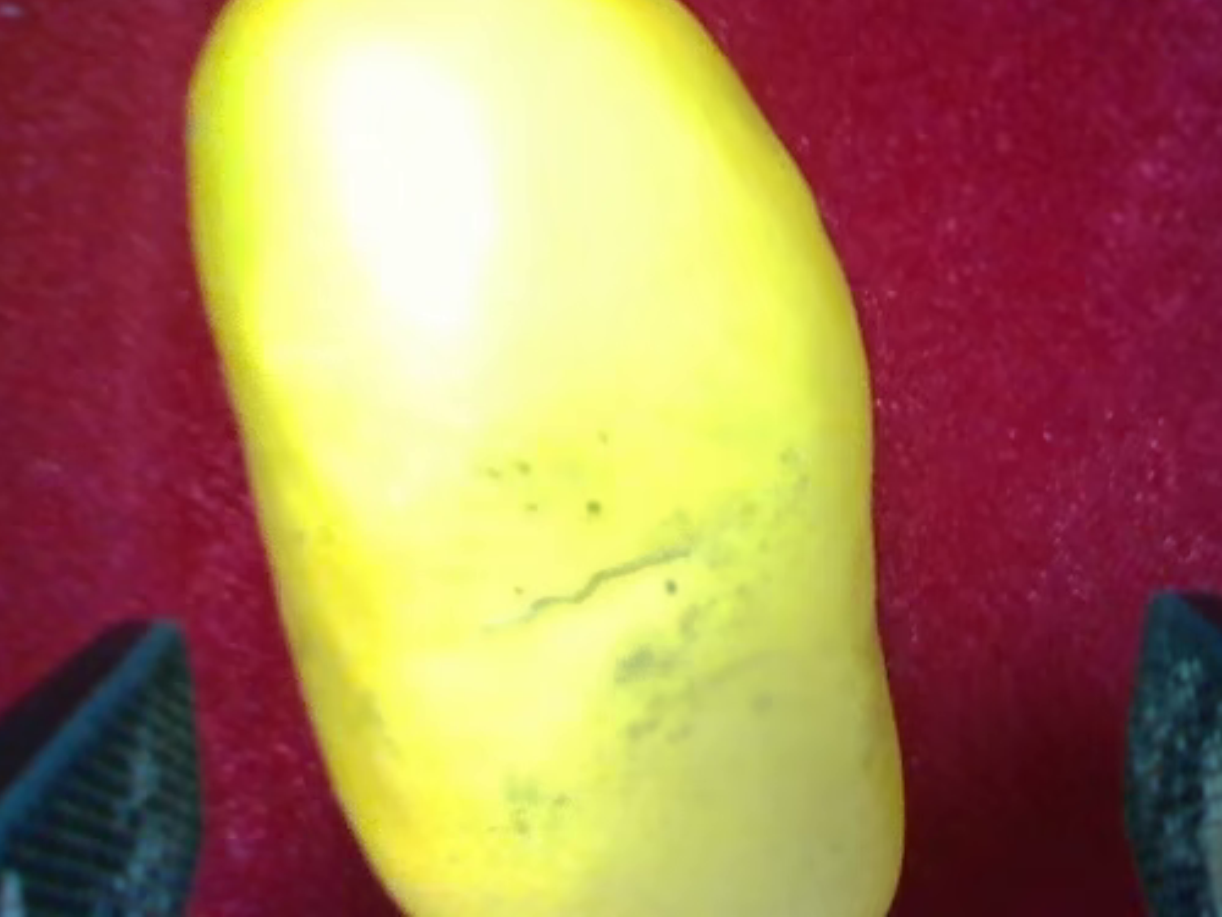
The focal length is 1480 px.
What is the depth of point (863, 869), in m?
0.139
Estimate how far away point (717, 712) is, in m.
0.125
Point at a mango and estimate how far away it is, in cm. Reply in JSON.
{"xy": [529, 404], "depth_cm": 11.6}
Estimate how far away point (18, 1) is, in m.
0.159
